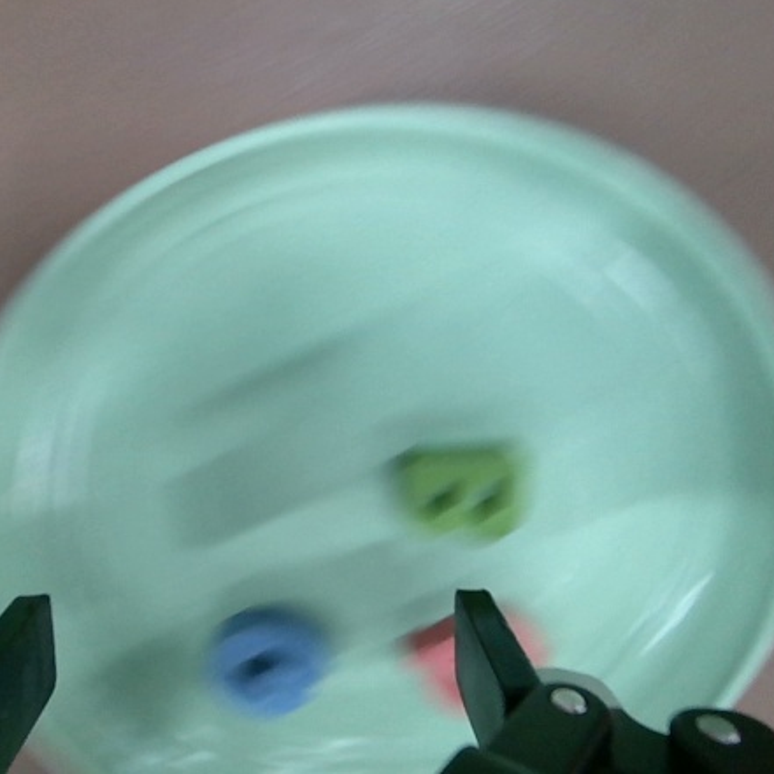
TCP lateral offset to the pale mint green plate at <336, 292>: 2.0 cm right
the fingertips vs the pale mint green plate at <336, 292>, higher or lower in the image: lower
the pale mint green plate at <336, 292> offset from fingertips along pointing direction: 0.6 cm
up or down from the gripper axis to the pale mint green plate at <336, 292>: up
